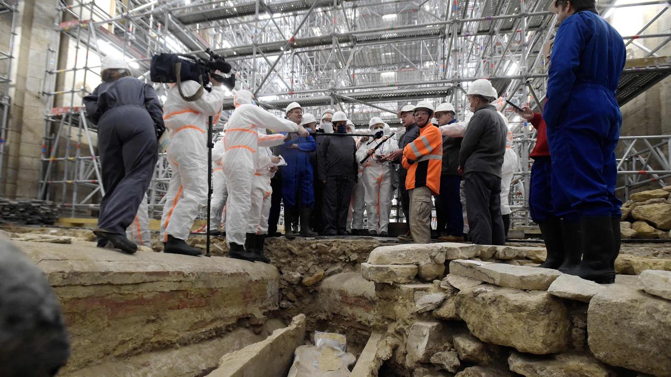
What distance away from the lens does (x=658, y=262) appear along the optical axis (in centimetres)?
284

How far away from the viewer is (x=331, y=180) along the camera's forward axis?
5.88m

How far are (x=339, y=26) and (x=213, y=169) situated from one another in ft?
26.9

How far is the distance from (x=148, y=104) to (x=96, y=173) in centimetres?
679

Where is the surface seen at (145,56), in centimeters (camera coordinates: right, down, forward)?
(-561, -390, 1127)

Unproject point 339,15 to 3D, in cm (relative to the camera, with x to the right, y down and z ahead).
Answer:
(12, -544, 1201)

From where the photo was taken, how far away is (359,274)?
4816 millimetres

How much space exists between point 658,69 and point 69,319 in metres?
8.52

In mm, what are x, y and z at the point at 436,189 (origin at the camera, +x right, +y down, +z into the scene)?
(1208, 16, 4551)

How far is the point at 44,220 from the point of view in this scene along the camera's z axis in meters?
8.06

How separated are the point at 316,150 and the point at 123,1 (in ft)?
30.8

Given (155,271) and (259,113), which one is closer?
(155,271)

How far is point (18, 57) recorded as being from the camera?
890 centimetres

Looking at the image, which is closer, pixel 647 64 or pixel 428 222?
pixel 428 222

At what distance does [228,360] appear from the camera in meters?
2.67

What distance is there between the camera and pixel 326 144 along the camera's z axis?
6.02 m

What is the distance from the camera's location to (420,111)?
4918 millimetres

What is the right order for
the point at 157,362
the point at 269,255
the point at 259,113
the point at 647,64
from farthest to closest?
the point at 647,64 > the point at 269,255 > the point at 259,113 > the point at 157,362

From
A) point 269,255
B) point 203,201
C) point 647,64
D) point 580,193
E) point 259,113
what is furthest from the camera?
point 647,64

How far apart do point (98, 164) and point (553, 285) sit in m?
10.00

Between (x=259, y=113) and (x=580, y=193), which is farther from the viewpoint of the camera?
(x=259, y=113)

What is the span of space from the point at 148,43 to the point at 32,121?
11.2 ft

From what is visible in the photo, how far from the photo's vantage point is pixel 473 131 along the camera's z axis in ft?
12.8
